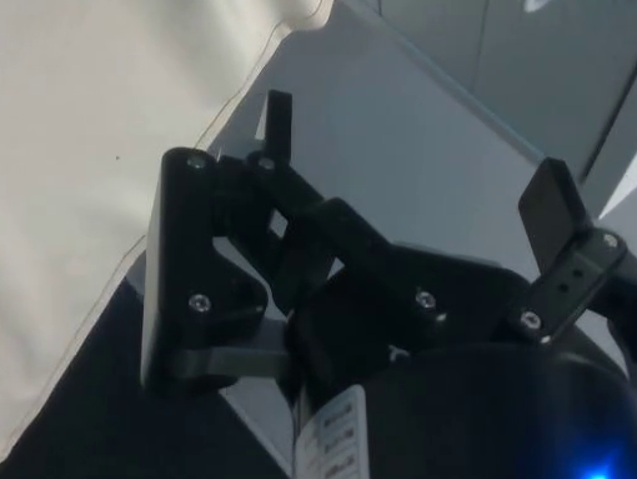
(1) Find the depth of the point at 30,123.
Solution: 56.7 centimeters
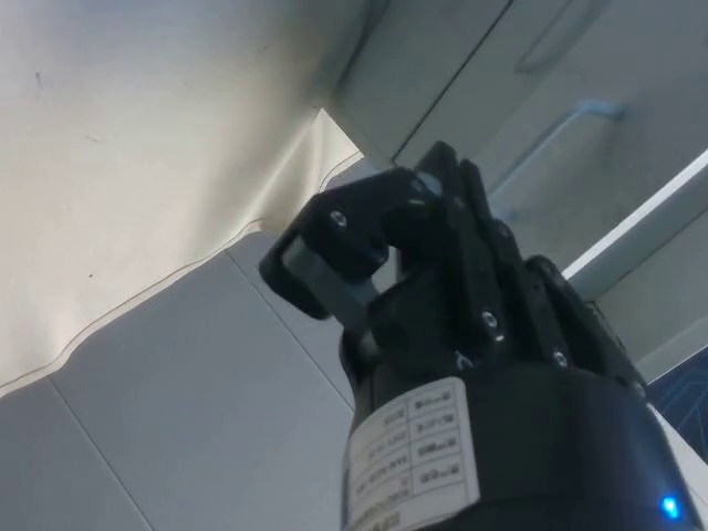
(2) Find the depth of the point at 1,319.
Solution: 53.3 centimeters
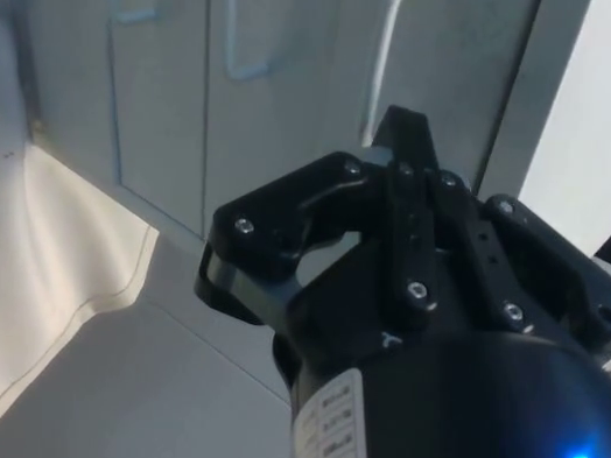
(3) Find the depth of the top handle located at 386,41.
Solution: 25.3 centimeters
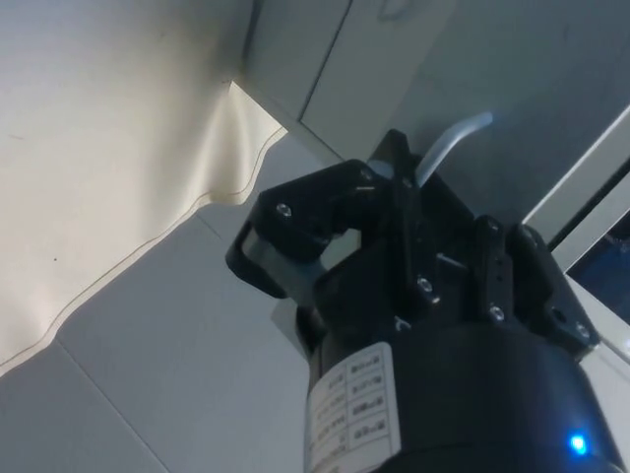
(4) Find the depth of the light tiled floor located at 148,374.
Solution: 128.2 centimeters
